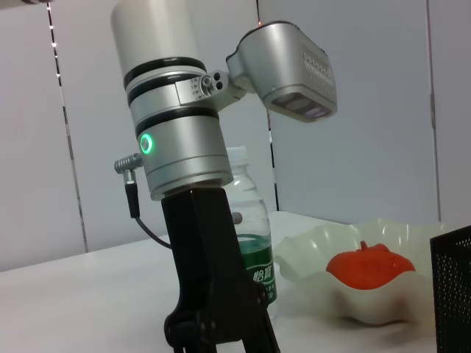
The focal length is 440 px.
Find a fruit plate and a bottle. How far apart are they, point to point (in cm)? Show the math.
Fruit plate: pixel (303, 255), depth ≈ 52.5 cm
Bottle: pixel (244, 196), depth ≈ 41.4 cm
Gap across the image ≈ 10.2 cm
Depth gap = 52.5 − 41.4 = 11.1 cm
Total distance = √(gap across the image² + depth gap²) = √(10.2² + 11.1²) = 15.1 cm
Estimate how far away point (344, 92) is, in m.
0.763
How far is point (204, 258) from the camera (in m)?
0.247
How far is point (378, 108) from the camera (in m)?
0.705
